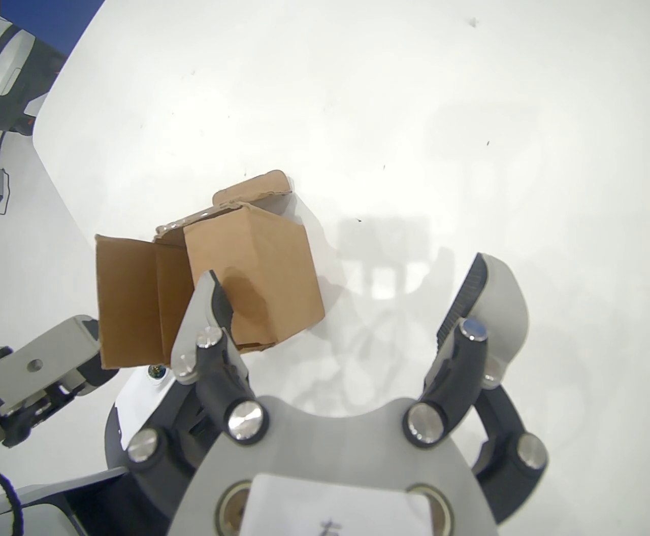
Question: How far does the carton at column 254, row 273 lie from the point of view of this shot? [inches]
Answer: 5.1 in

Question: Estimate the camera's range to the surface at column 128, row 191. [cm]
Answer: 26.7 cm

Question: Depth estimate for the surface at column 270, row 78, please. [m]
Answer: 0.228 m

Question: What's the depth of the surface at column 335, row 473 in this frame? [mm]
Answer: 48 mm

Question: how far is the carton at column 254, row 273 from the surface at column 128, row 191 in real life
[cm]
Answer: 25.7 cm

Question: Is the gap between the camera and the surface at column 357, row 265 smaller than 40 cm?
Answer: yes

